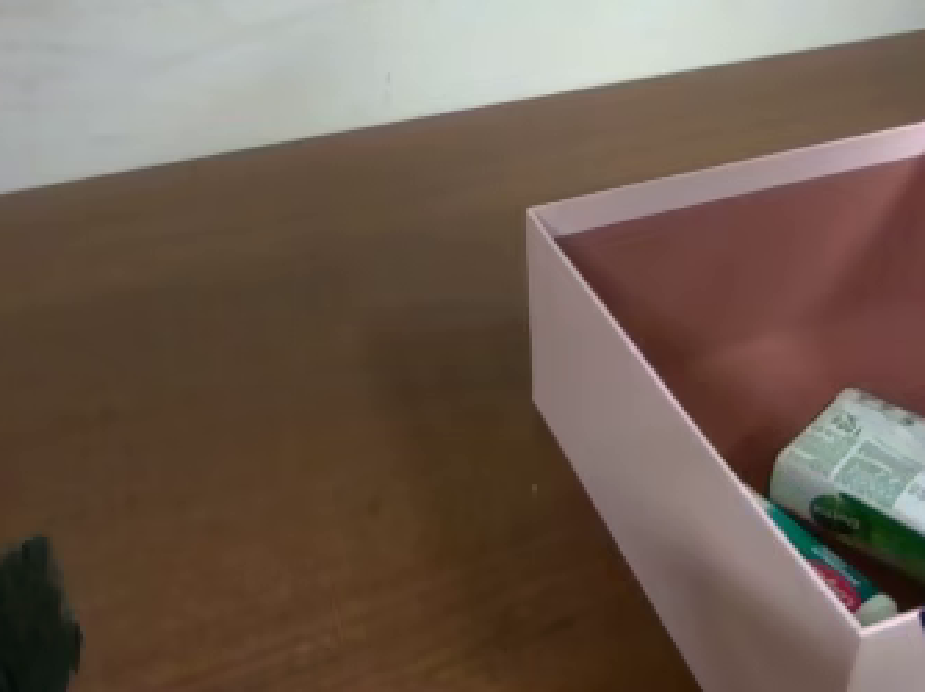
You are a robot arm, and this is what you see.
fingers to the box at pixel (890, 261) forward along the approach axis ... 11 in
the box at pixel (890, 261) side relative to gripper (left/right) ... Right
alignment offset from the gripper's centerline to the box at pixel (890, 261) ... 7 in right, 4 in down
